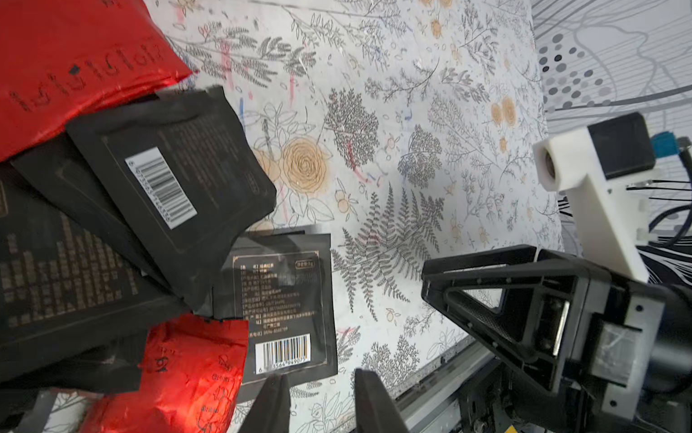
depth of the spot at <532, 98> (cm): 51.5
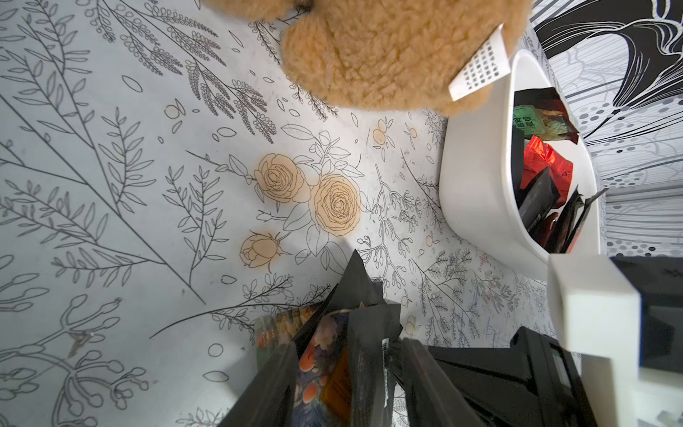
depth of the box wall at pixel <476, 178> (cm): 18.1
